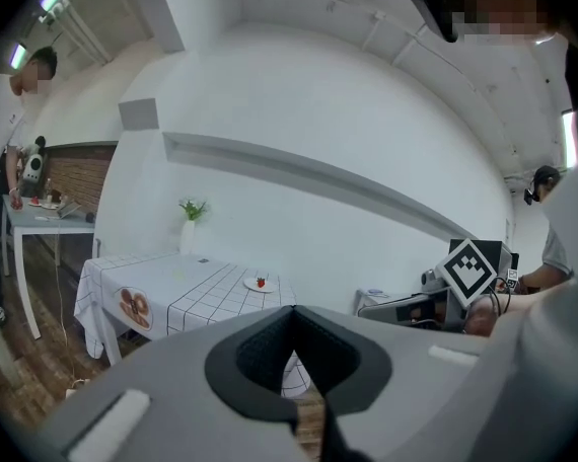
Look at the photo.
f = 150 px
- Let me know the depth of pixel (x=339, y=207). Measure in millimeters. Number only.
= 964
- Let me know the depth of pixel (x=395, y=285). Measure in millimeters. Number only.
= 1069
- Let me know the depth of pixel (x=297, y=154). Measure in millimeters. Number only.
= 768
- Let me know the depth of pixel (x=289, y=208). Measure in millimeters. Number only.
= 921
- Let me know the depth of pixel (x=272, y=148). Measure in millimeters. Number only.
= 756
- Let me know the depth of pixel (x=183, y=316). Measure in millimeters. Number only.
= 317
- depth from camera for pixel (x=293, y=161)
Measure in millimeters. Number only.
= 861
